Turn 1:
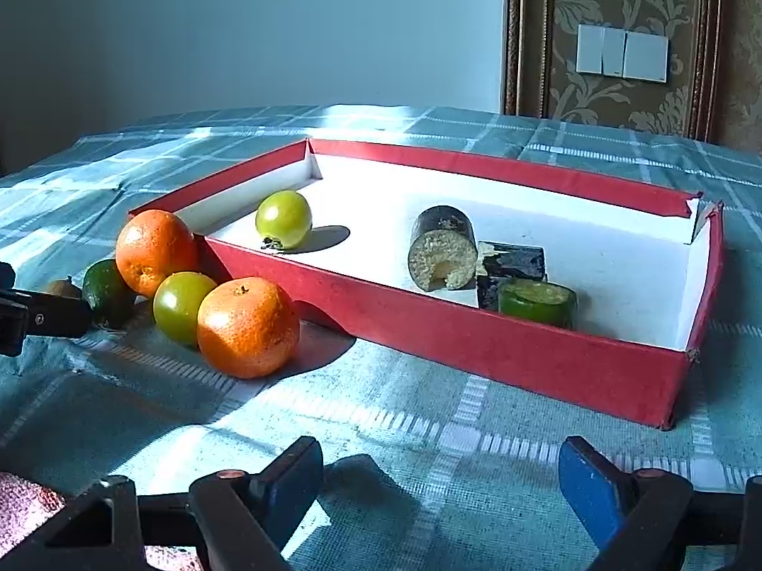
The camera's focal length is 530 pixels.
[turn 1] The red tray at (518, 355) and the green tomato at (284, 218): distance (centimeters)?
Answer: approx 16.7cm
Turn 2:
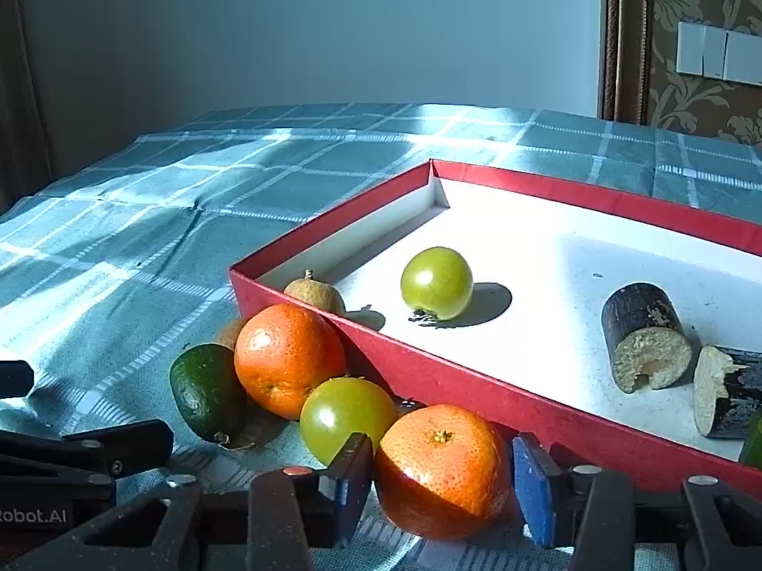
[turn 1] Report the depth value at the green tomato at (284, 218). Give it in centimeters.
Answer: 28.8cm or so.
